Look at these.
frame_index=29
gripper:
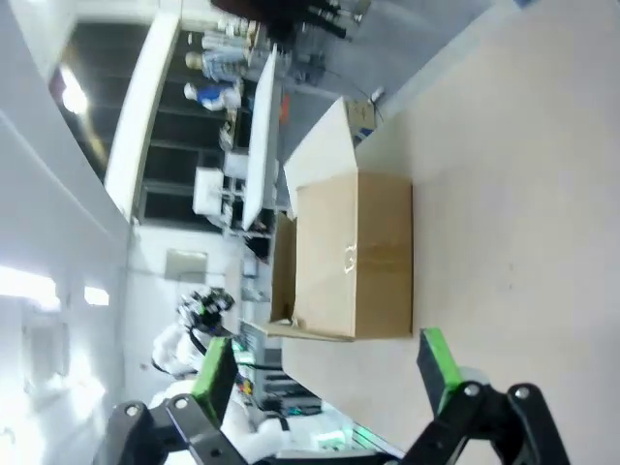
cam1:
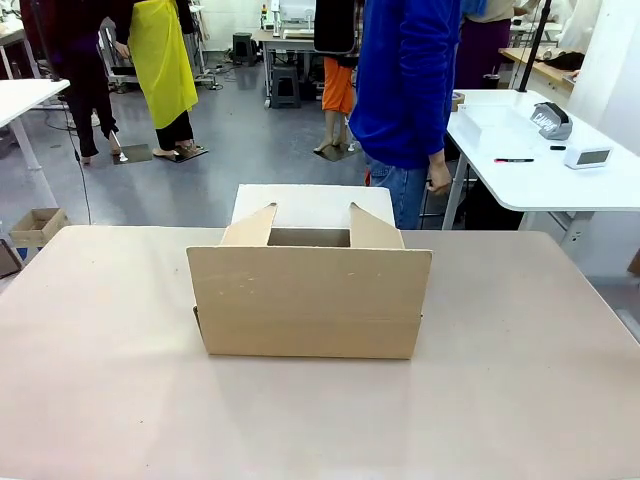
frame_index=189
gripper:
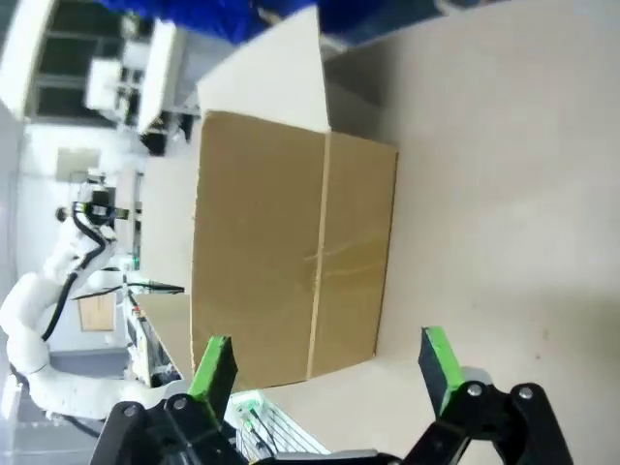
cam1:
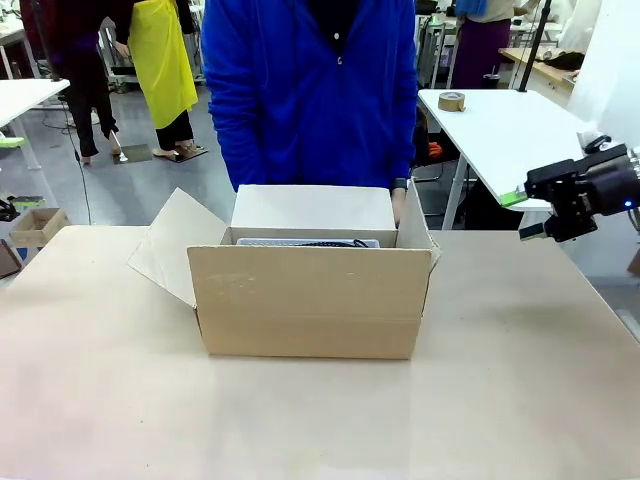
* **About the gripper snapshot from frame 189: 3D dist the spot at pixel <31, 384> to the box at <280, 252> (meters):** 0.80
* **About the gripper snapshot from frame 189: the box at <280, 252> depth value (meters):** 0.31
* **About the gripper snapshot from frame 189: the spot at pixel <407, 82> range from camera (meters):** 0.36
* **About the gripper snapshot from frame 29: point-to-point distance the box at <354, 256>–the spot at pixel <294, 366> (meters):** 0.69
